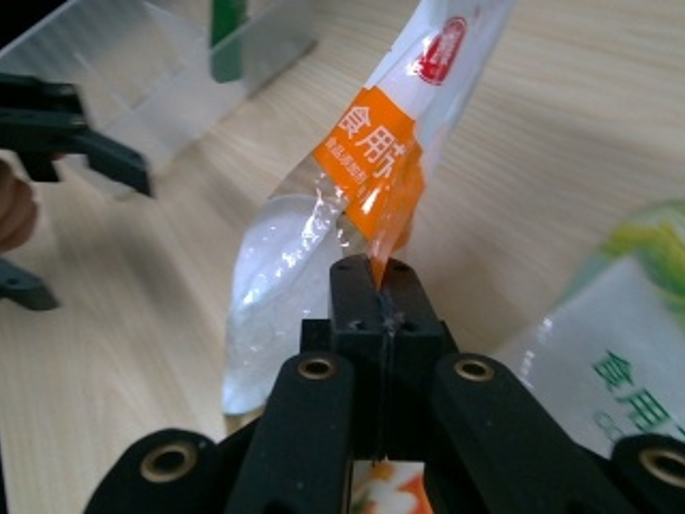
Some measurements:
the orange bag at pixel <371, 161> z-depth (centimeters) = 12.1
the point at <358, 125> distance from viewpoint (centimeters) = 12.7
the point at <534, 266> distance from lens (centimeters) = 20.8
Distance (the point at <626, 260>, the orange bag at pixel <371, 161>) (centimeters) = 9.1
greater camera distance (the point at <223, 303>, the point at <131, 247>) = point at <131, 247>
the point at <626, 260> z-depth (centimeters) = 15.1
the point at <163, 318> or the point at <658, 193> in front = point at <658, 193>
